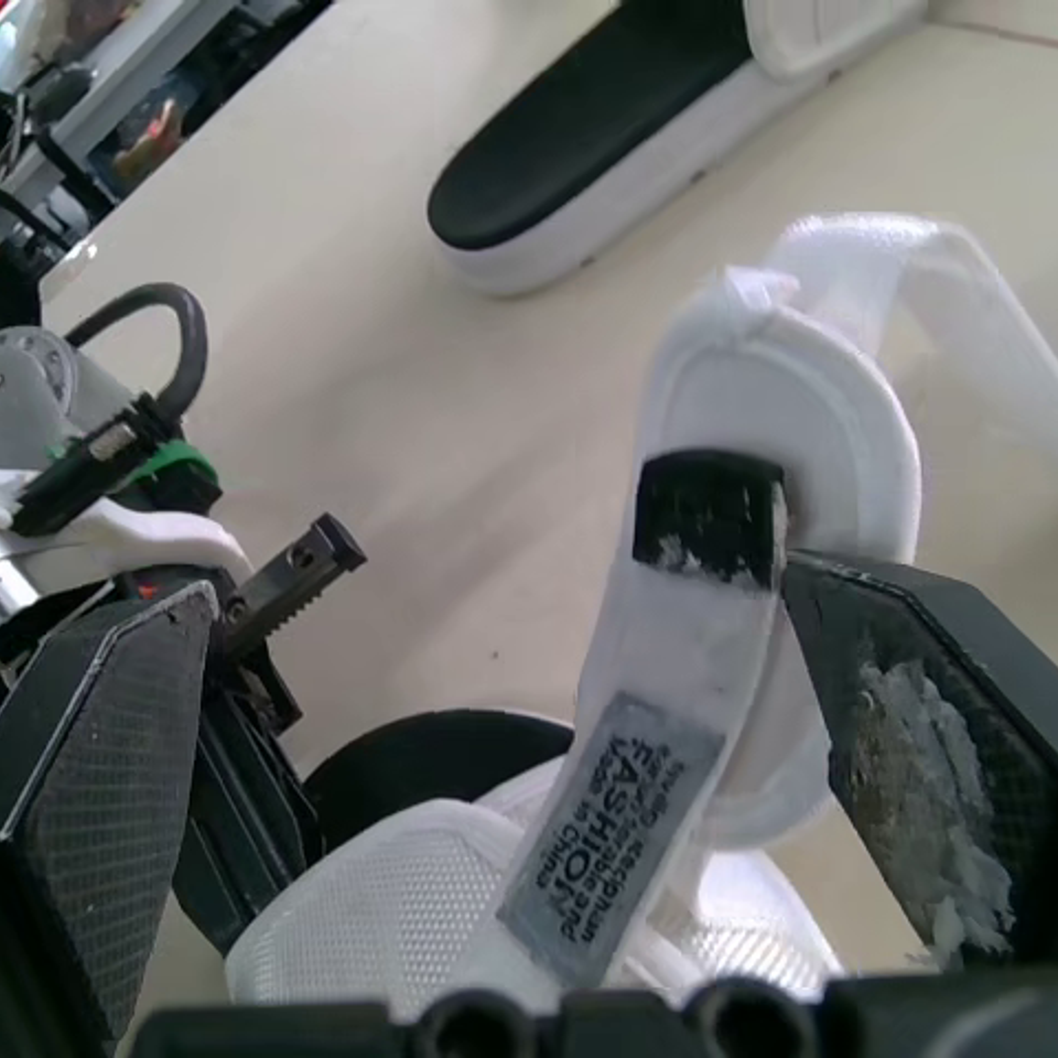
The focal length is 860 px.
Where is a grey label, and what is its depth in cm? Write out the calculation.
Pixel: (646, 761)
Edges: (540, 964), (670, 714)
Size in the image = sqrt((670 - 540)^2 + (964 - 714)^2) = 282 px
Real size ≈ 3.8 cm
Depth = focal length * real size / size in the image = 860 * 3.8 / 282 = 11.6 cm
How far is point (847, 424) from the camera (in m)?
0.100
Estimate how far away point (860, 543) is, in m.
0.103
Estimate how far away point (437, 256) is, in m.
0.344
